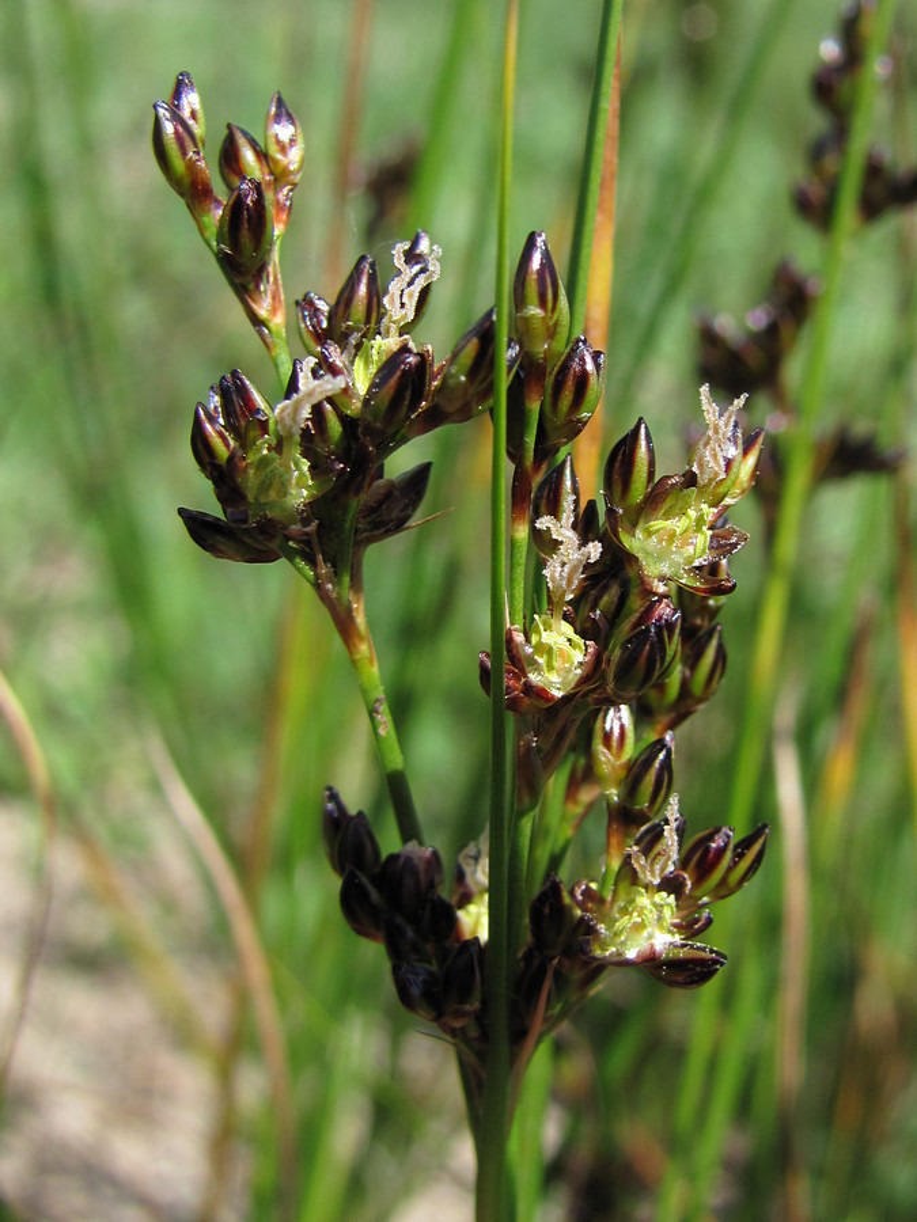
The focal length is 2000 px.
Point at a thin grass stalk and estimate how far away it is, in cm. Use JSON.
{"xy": [775, 644], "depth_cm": 10.2}
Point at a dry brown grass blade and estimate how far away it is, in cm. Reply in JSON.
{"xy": [602, 283], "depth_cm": 8.0}
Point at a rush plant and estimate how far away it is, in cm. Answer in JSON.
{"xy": [553, 642], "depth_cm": 6.5}
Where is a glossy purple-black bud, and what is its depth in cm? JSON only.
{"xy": [540, 304], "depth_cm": 6.7}
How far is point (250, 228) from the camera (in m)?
0.07
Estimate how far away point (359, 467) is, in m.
0.07
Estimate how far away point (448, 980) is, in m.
0.07
